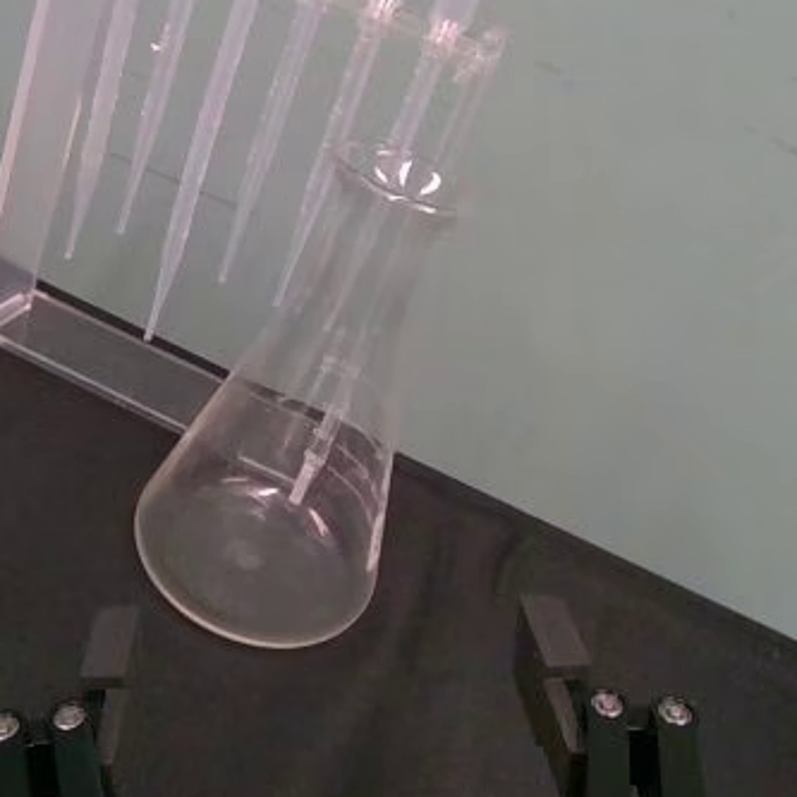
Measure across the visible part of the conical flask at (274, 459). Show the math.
Real size ≈ 15.5 cm
Edges: (236, 639), (340, 149)
Apparent size = sqrt((340 - 236)^2 + (639 - 149)^2) = 501 px
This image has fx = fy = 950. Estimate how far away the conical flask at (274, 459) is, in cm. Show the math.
Distance = focal length * real size / apparent size = 950 * 15.5 / 501 = 29.4 cm
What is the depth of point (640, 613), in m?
0.379
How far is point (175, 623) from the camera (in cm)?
29.8
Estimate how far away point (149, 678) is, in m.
0.277
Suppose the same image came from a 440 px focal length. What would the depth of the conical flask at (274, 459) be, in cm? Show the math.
Distance = focal length * real size / apparent size = 440 * 15.5 / 501 = 13.6 cm
